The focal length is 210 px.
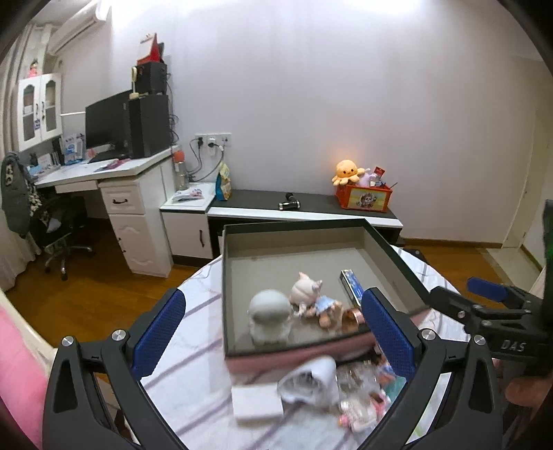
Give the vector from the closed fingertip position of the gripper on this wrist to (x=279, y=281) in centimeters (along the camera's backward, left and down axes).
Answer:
(-20.6, -1.3, 5.1)

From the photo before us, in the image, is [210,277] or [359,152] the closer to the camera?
[210,277]

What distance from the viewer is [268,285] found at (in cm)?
32.9

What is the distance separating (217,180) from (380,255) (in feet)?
3.586

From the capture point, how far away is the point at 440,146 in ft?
3.863

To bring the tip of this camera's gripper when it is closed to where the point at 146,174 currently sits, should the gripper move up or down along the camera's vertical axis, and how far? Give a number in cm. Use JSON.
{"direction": "up", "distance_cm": 31.9}

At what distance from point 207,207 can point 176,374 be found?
106.0cm

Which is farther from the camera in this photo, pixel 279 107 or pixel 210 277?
pixel 279 107

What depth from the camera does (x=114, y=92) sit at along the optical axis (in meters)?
1.058

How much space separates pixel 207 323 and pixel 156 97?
4.212 ft

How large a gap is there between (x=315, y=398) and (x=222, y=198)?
124.7 cm

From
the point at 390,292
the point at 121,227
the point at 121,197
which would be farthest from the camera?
the point at 121,227

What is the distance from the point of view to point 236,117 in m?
1.220

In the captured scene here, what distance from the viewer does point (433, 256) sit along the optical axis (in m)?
1.518

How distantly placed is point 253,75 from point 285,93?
231mm

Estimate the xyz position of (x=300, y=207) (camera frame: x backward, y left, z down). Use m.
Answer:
(-1.257, -0.171, -0.120)

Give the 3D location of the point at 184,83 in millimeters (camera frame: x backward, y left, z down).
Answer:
(-1082, 576, -953)

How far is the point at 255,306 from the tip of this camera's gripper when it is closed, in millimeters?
105

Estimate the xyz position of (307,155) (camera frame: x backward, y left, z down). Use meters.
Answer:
(-1.334, -0.237, -0.473)

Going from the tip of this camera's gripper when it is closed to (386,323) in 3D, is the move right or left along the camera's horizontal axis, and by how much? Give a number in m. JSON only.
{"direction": "right", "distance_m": 0.051}

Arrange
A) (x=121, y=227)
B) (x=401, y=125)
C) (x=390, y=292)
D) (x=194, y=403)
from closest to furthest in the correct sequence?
(x=194, y=403)
(x=390, y=292)
(x=121, y=227)
(x=401, y=125)

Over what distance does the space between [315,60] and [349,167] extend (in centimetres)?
72.9

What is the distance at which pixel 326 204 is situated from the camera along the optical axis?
1321mm

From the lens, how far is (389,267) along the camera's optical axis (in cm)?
33.0

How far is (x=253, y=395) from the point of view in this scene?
0.167 meters

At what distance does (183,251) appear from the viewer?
1.313 metres
